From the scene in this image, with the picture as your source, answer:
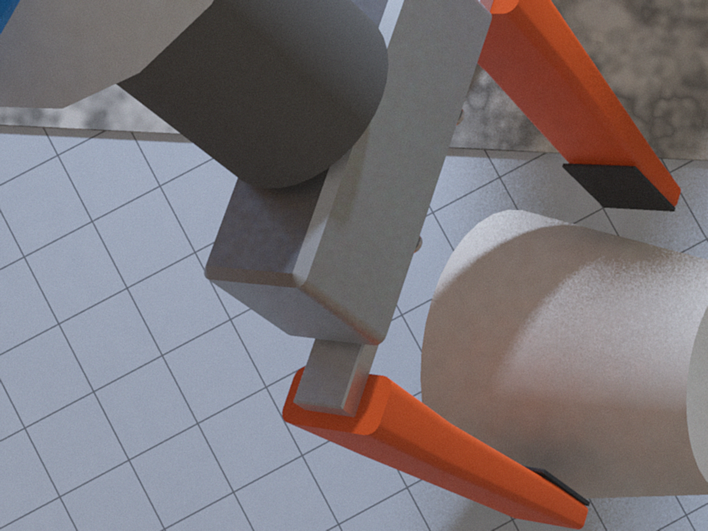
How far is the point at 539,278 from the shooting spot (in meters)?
0.532

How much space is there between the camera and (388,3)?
1.422ft

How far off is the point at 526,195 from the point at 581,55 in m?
0.143

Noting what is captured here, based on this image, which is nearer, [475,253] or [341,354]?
[341,354]

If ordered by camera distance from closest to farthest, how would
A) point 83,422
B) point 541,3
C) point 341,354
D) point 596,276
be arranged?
point 341,354
point 541,3
point 596,276
point 83,422

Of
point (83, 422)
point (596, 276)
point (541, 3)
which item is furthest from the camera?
point (83, 422)

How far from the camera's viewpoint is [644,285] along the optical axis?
51.9 cm

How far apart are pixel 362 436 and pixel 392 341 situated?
188 millimetres

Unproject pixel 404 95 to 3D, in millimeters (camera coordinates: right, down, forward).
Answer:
(12, -39, 437)

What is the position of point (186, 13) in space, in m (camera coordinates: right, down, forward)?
(-0.031, -0.046, 0.351)

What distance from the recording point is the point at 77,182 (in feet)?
2.092

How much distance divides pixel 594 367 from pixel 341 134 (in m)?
0.135

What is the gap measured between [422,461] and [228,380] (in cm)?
18.1

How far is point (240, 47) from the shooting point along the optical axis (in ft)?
1.263

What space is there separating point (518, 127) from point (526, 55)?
148mm

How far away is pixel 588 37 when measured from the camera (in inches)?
25.29

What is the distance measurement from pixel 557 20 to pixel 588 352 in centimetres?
9.2

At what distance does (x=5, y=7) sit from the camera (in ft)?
1.057

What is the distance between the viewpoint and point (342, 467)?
2.051 feet

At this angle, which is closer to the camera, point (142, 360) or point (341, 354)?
point (341, 354)

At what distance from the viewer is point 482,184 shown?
2.093 feet

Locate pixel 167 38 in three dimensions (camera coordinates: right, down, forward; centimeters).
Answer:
(-3.5, -4.2, 35.3)

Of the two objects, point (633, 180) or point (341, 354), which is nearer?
point (341, 354)
